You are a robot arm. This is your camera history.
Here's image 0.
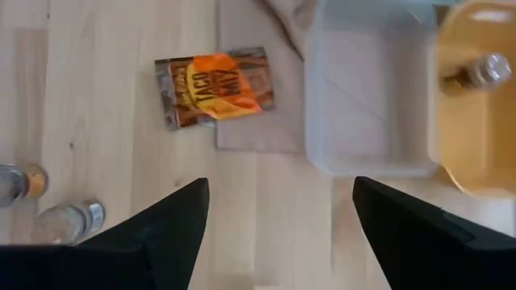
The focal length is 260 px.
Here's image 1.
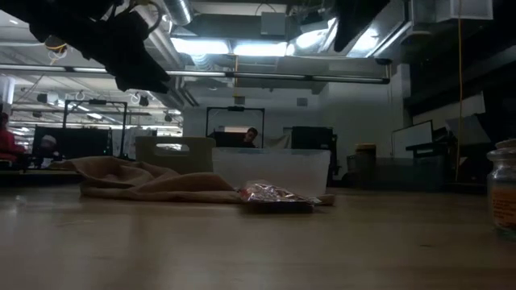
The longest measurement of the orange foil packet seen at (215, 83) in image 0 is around 0.127 meters.
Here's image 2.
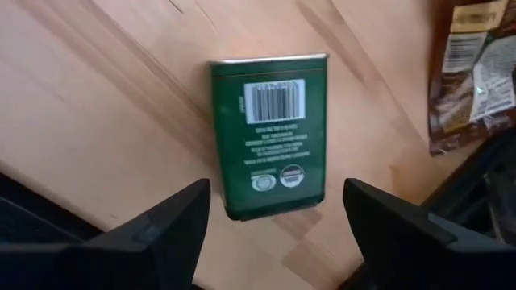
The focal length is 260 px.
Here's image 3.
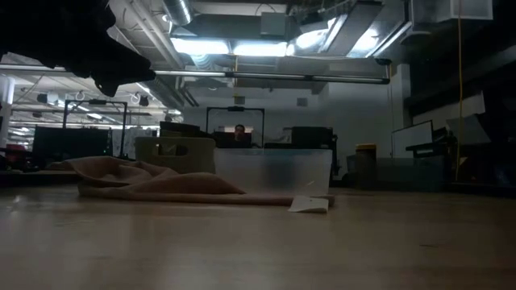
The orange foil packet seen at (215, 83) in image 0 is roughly 0.074 meters across.
